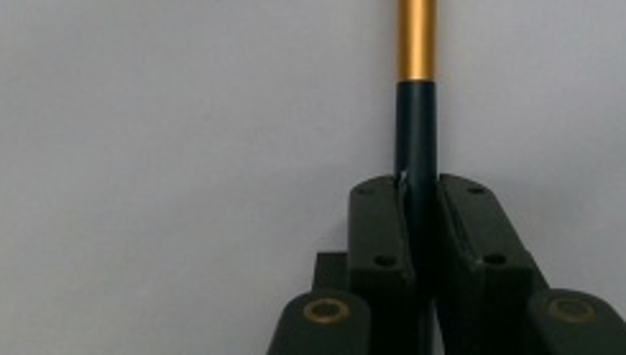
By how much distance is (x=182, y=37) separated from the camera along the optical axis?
0.392ft

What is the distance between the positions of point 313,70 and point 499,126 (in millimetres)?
40

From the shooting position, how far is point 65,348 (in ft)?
0.388

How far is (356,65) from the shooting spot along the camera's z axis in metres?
0.115

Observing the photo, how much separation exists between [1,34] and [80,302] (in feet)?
0.195

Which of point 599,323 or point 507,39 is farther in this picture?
point 507,39

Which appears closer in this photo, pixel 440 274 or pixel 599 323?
pixel 599 323

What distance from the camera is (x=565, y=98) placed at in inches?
4.33

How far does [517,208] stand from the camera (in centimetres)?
11.0

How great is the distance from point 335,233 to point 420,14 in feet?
0.151

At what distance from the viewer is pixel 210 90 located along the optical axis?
118 mm

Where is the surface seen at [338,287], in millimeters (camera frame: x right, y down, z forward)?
(4, 17, 84)

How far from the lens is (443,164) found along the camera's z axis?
0.105 metres

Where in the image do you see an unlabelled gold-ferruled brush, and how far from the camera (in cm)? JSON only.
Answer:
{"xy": [417, 52], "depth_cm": 9.6}

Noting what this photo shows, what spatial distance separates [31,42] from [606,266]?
12.8 cm

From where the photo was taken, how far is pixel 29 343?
0.119 metres

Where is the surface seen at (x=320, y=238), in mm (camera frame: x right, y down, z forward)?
(2, 13, 114)

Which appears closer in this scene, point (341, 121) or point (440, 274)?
point (440, 274)
